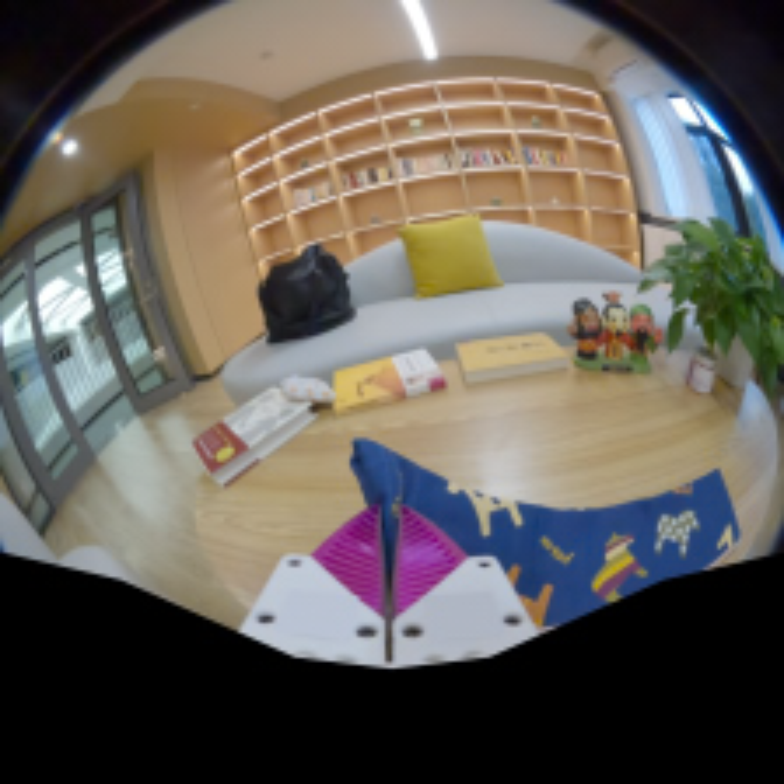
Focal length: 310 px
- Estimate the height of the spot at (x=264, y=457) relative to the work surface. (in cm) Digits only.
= 0.0
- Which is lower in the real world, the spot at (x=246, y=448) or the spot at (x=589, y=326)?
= spot at (x=246, y=448)
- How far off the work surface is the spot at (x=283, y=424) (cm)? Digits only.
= 3.5
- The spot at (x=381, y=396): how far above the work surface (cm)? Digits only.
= 1.8
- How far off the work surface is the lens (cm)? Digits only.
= 27.4
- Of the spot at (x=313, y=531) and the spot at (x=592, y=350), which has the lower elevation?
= spot at (x=313, y=531)
